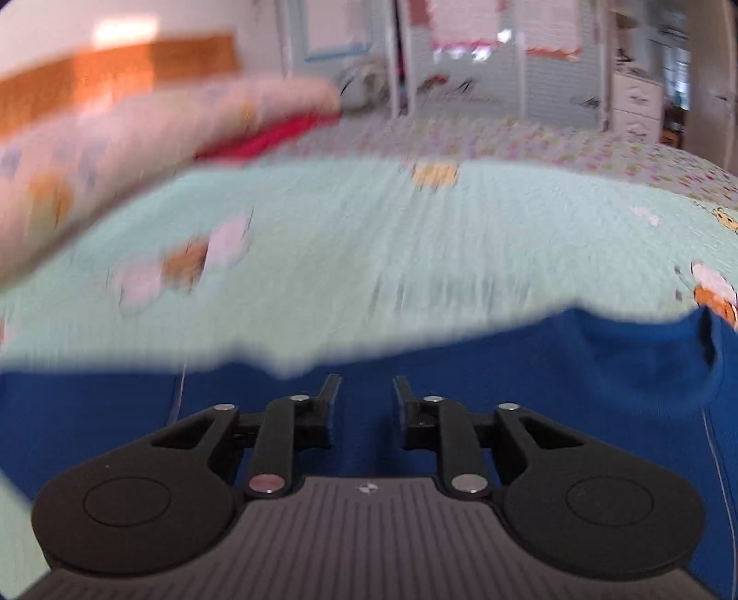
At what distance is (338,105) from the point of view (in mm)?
1274

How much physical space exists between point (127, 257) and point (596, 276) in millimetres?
502

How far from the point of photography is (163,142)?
0.524 m

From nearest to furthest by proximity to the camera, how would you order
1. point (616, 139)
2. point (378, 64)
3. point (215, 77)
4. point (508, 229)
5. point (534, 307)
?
point (534, 307) < point (508, 229) < point (616, 139) < point (215, 77) < point (378, 64)

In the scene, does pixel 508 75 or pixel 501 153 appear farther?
pixel 508 75

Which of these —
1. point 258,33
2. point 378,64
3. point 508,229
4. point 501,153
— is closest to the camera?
point 508,229

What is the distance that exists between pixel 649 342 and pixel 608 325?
35 millimetres

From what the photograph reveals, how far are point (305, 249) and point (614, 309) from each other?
0.277m

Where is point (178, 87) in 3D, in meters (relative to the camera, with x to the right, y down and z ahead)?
(-0.454, -0.504, 0.599)

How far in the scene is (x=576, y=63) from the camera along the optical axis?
1411 mm

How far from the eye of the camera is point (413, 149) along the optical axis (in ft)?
2.173

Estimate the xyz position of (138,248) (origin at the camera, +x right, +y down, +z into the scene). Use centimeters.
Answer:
(-29.1, -6.7, 35.7)

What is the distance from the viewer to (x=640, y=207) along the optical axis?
1.227ft

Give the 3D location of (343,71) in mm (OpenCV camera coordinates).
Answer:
(-170, -1438, 1803)

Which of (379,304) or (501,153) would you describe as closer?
(379,304)

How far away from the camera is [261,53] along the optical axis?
156.8cm

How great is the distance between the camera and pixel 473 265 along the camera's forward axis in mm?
280

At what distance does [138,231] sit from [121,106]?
0.999 ft

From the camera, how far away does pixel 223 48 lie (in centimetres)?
107.9

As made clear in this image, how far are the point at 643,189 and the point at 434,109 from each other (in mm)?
1711

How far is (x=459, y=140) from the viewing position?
718 mm

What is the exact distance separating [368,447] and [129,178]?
62.1cm
